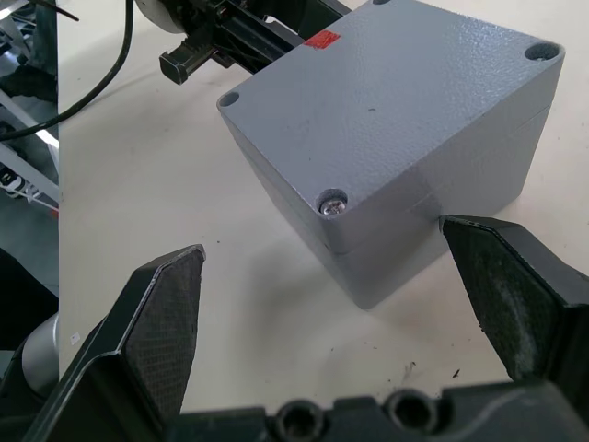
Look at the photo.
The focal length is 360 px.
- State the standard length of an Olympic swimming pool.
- 50 metres
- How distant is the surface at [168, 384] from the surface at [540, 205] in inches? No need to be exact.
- approx. 5 inches
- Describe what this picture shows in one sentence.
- A grey box with screw holes in its corners sits on a pale work surface between the dark fingers of a gripper, with black equipment behind it.
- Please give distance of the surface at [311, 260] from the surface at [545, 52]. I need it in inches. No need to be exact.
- approx. 4 inches
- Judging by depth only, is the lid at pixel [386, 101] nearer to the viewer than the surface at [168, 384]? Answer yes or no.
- no
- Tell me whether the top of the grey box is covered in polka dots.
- No, it isn't.
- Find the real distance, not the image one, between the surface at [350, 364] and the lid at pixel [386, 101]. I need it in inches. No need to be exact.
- approx. 3 inches
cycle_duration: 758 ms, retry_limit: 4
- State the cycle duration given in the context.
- 758 ms
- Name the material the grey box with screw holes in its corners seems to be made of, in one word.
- Metal
